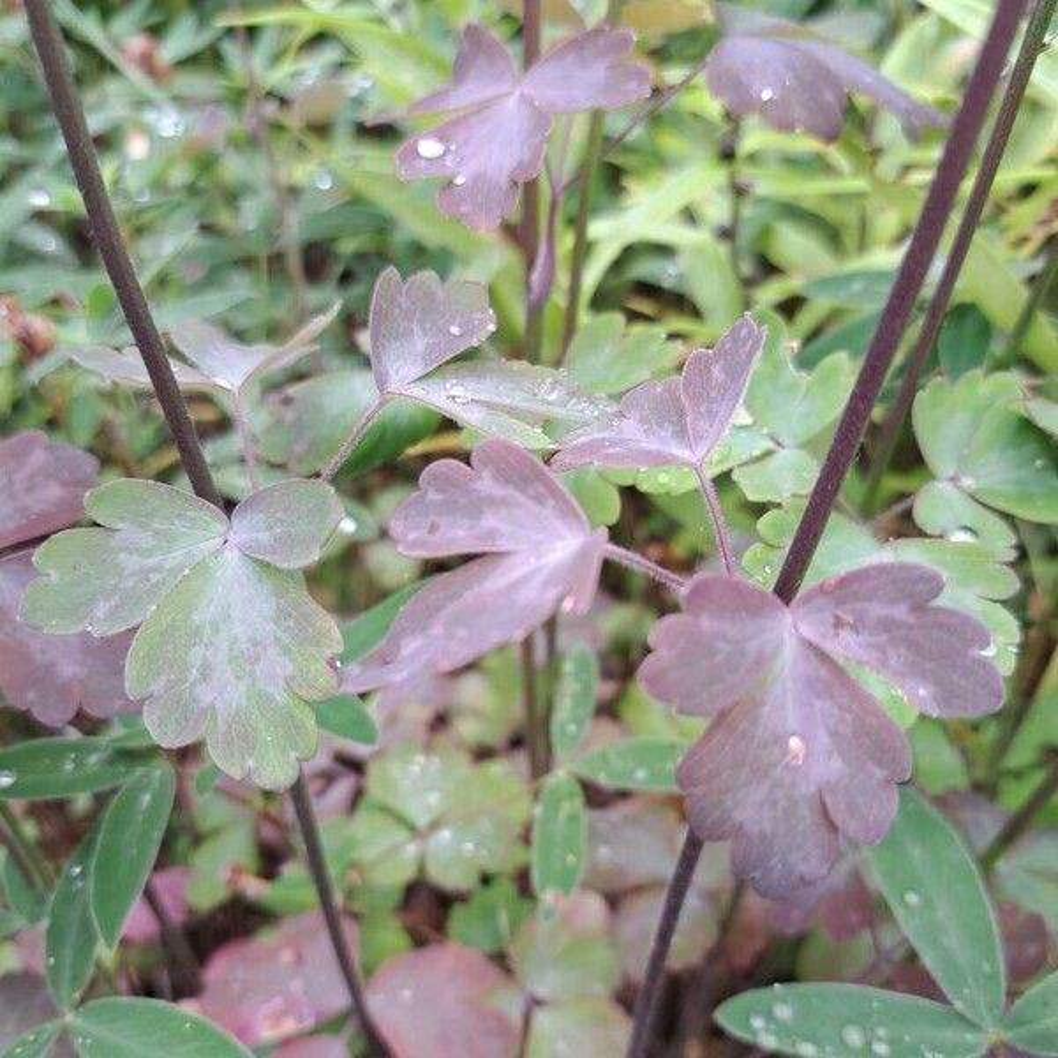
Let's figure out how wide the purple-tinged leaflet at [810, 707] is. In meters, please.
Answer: I'd put it at 0.044 meters.
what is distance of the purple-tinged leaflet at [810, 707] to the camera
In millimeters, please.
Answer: Looks like 214 millimeters.
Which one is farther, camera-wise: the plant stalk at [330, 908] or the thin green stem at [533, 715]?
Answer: My answer is the thin green stem.
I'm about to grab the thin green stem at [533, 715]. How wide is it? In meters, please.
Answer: I'd put it at 0.005 meters.
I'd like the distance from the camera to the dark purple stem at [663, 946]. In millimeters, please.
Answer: I'd estimate 261 millimeters.
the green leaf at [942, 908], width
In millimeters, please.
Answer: 15 millimeters, roughly.
